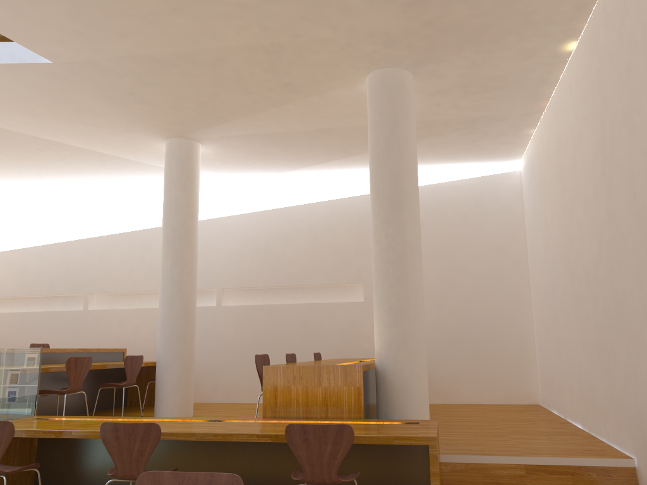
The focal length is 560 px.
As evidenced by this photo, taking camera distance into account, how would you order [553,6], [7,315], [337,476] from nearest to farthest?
[337,476] < [553,6] < [7,315]

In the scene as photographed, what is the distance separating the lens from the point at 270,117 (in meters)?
6.09

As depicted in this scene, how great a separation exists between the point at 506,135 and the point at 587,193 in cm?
237

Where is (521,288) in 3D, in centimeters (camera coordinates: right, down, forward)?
(264, 61, 745)

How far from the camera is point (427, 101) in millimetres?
5679

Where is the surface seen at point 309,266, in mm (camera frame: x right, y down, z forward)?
(-206, 352, 8107)

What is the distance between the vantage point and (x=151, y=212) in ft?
29.3

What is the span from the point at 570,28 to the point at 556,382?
3.65 meters

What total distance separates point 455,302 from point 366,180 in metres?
2.19

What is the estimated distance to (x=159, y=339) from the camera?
6372 millimetres

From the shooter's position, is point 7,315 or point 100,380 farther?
point 7,315

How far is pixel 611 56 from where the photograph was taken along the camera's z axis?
3.70 metres

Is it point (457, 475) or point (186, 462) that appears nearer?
point (457, 475)

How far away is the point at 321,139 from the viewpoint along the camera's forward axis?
6.76 meters

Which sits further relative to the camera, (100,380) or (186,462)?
(100,380)

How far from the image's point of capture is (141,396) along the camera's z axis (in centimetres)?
771

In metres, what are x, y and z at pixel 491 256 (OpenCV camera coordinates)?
(2.28, 0.19, 7.61)

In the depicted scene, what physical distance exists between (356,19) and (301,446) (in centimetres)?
306

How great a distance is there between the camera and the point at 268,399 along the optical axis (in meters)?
4.19

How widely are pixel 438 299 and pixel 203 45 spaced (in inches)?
182

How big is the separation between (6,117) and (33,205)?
130 inches

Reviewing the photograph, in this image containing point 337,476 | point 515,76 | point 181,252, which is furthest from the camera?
point 181,252

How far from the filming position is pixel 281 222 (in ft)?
27.3
